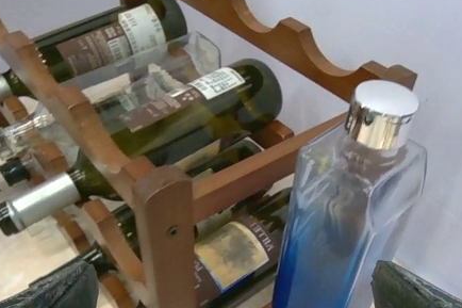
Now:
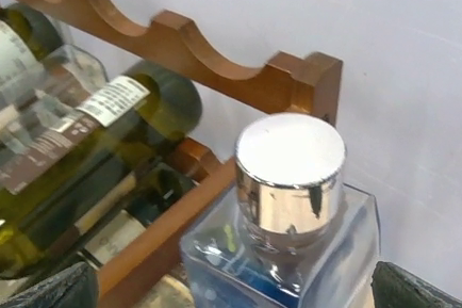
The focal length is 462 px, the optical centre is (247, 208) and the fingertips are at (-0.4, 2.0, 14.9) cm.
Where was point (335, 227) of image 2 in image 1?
[399, 159]
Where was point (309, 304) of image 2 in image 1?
[374, 203]
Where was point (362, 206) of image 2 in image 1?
[417, 154]
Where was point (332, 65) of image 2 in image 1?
[410, 75]
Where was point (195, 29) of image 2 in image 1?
[310, 35]
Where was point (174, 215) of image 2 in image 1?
[259, 158]
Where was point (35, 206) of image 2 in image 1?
[147, 145]
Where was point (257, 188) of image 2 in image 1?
[362, 113]
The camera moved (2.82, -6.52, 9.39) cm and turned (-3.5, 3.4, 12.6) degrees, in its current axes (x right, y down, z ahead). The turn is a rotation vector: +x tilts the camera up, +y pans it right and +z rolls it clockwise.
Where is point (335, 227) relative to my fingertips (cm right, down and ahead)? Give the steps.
Same point in image 1: (399, 159)
Lens distortion: small
Without the rotation = (399, 159) rotated by (3.5, -3.4, -12.6) degrees = (354, 103)
Parallax in y = 103 - 227 = -124 px
Pixels from centre = 103 - 208 = -105 px
Depth = (focal length * move down - pixels from centre * move ahead) / parallax = (462 * (-6.52) - (-105) * 9.39) / (-124) = (-3012.24 - (-985.95)) / (-124) = -2026.29 / (-124) = 16.3 cm
Right of the camera = (x - centre x) * depth / focal length = (335 - 247) * 16.3 / 462 = 3.1 cm
Down from the camera = (y - centre y) * depth / focal length = (227 - 208) * 16.3 / 462 = 0.7 cm
Offset = (right, down, depth) - fingertips = (3.1, 0.7, 16.3) - (-0.4, 2.0, 14.9) = (3.5, -1.3, 1.4) cm
Would the fingertips close on that exact spot? no
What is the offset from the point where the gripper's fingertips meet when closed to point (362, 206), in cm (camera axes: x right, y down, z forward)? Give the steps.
Same point in image 1: (417, 154)
Lens distortion: small
Without the rotation = (417, 154) rotated by (3.5, -3.4, -12.6) degrees = (370, 94)
Parallax in y = 94 - 206 = -112 px
Pixels from centre = 94 - 208 = -114 px
Depth = (focal length * move down - pixels from centre * move ahead) / parallax = (462 * (-6.52) - (-114) * 9.39) / (-112) = (-3012.24 - (-1070.46)) / (-112) = -1941.78 / (-112) = 17.3 cm
Right of the camera = (x - centre x) * depth / focal length = (362 - 247) * 17.3 / 462 = 4.3 cm
Down from the camera = (y - centre y) * depth / focal length = (206 - 208) * 17.3 / 462 = -0.1 cm
Offset = (right, down, depth) - fingertips = (4.3, -0.1, 17.3) - (-0.4, 2.0, 14.9) = (4.7, -2.1, 2.4) cm
Would the fingertips close on that exact spot? no
